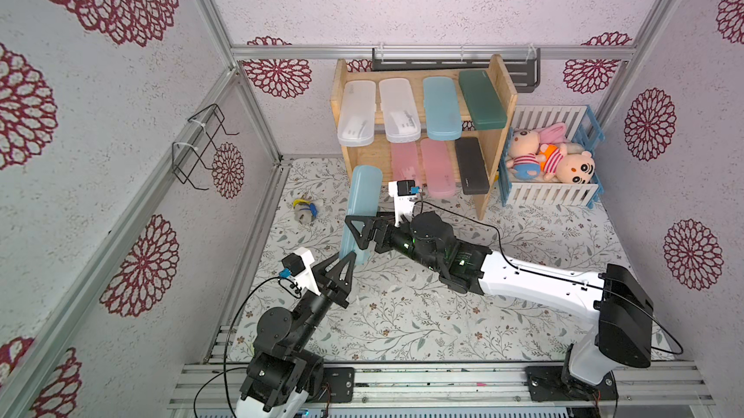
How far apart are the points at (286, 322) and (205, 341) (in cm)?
52.1
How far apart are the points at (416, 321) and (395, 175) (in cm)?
39.1
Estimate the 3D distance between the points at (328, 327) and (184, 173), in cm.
50.9
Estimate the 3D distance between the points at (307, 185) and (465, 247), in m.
0.75
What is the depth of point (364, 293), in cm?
90.4
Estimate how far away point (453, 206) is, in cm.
109.8
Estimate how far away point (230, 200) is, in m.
0.99
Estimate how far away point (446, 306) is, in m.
0.88
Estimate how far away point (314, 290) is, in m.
0.60
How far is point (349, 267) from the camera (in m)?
0.67
